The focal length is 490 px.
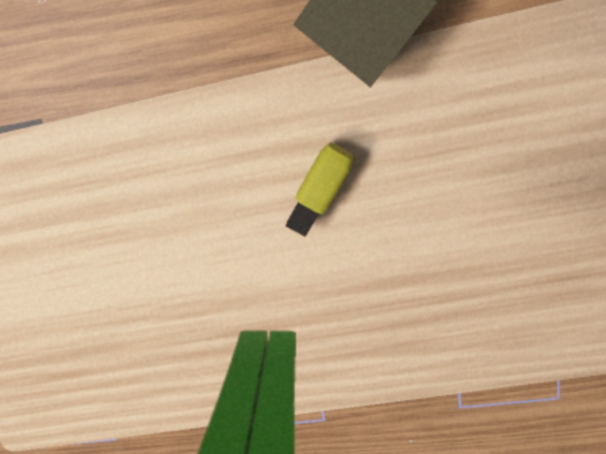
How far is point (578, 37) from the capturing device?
23.1cm

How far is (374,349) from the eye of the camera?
0.995 feet

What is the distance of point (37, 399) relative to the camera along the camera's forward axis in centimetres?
34.0

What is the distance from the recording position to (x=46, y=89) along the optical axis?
0.263 m

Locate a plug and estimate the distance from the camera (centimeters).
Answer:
[319,187], 24.8 centimeters

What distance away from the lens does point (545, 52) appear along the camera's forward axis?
234 mm

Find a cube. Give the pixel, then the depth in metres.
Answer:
(364, 11), 0.197 metres

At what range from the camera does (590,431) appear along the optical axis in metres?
0.315

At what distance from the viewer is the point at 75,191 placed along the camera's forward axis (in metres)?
0.281

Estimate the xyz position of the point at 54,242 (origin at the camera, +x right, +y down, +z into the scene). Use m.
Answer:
(-0.148, 0.009, 0.294)

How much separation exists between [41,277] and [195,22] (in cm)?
18.1

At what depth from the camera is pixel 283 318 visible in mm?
300

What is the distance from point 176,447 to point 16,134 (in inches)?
9.12

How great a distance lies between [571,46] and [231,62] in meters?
0.165

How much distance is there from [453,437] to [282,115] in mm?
239

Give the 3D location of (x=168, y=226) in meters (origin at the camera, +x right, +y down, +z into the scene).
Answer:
(-0.078, 0.000, 0.284)
